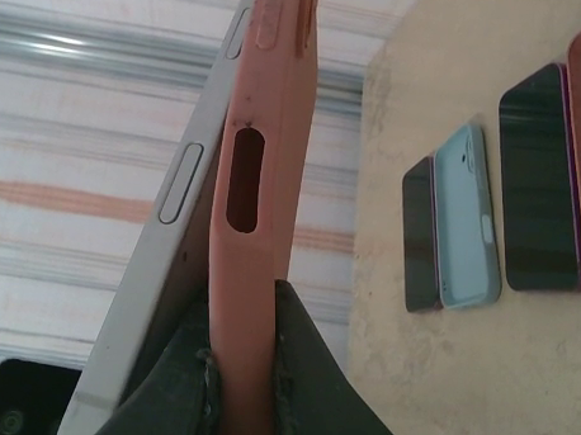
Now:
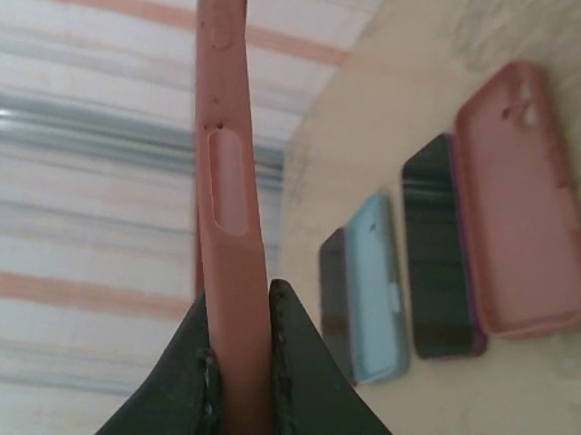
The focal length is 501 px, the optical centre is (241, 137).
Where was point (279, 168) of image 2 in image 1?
[358, 92]
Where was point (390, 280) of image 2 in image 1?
[482, 212]
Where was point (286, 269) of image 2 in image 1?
[364, 194]
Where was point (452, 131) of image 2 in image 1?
[564, 60]
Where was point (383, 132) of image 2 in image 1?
[479, 59]
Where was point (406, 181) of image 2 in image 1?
[506, 113]
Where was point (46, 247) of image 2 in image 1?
[134, 172]
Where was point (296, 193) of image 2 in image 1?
[376, 119]
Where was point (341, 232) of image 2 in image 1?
[429, 161]
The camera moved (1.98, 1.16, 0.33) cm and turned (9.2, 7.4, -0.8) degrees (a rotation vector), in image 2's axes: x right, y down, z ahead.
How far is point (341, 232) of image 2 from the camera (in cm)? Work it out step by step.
In image 1: (429, 161)
Lens distortion: small
Without the rotation = (429, 161) rotated by (-9.2, -7.4, 0.8) degrees = (360, 243)
Parallax in x = 360 - 341 = 19 px
Pixels from centre = 360 - 241 = 119 px
Depth = (focal length * move right - pixels from centre * move ahead) / parallax = (501 * 1.98 - 119 * 0.33) / 19 = (991.98 - 39.27) / 19 = 952.71 / 19 = 50.1 cm
